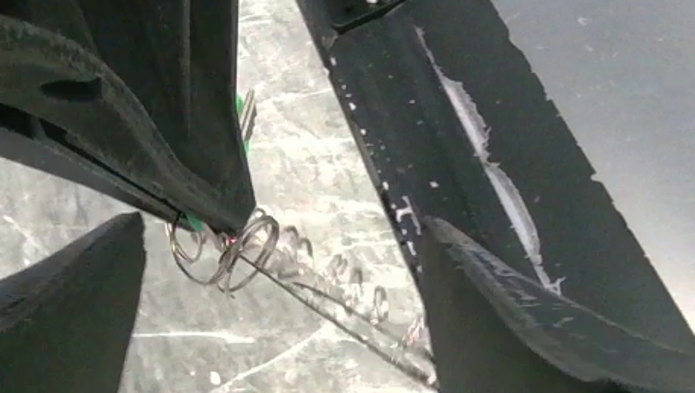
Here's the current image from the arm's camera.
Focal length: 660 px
**What is the distance between the camera and pixel column 408, row 328? (in centimetres) Use a full sentence.**
Along the camera's viewing axis, pixel column 408, row 328 is 38.4 centimeters out.

**Tell me how far into the scene pixel column 668, row 304 sits, measured from the camera. (in centimetres) Use a full sentence.**
The camera is separated from pixel column 668, row 304 by 35.3 centimeters.

**Pixel column 196, row 202 is less than 20 centimeters from camera, true?**
Yes

**Give me the depth of pixel column 0, row 143. (in centimetres) Use a full sentence.**
Along the camera's viewing axis, pixel column 0, row 143 is 10.7 centimeters out.

**Find the depth of pixel column 143, row 191. (in centimetres) Use a full sentence.**
From the look of it, pixel column 143, row 191 is 13.2 centimeters from the camera.

**So how far away from us is pixel column 178, row 292 in this picture? (in centimetres) Use a full sentence.**
The distance between the lens and pixel column 178, row 292 is 42.4 centimeters.

**What's the range from the camera to pixel column 223, row 61? (in centimetres) Use a full sentence.**
The image puts pixel column 223, row 61 at a depth of 14.2 centimeters.

